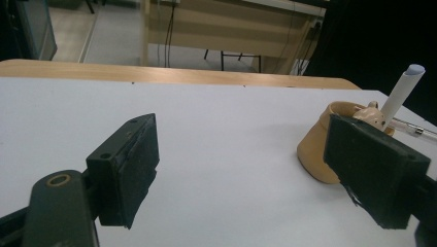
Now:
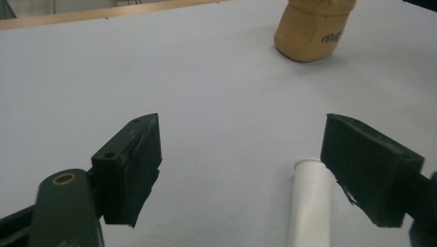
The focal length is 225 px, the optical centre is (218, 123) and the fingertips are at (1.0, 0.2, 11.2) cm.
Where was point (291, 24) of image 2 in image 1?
[319, 143]
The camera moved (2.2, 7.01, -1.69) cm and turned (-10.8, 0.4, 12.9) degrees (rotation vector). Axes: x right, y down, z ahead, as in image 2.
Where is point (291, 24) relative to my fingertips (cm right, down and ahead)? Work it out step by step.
Match in image 1: (319, 143)
Lens distortion: small
With the camera's turn undone = (319, 143) rotated by (10.8, -0.4, -12.9) degrees = (315, 78)
Shift in y = 78 - 24 = 54 px
Pixels from centre = 78 - 123 = -45 px
Depth = (focal length * move down - pixels from centre * move ahead) / shift = (225 * 7.01 - (-45) * (-1.69)) / 54 = (1577.25 - 76.05) / 54 = 1501.2 / 54 = 27.8 cm
Right of the camera ≈ 9.1 cm
Down from the camera ≈ -12.4 cm
Offset = (right, down, depth) - fingertips = (9.1, -12.4, 27.8) - (1.0, 0.2, 11.2) = (8.1, -12.6, 16.6) cm
Between the fingers? no
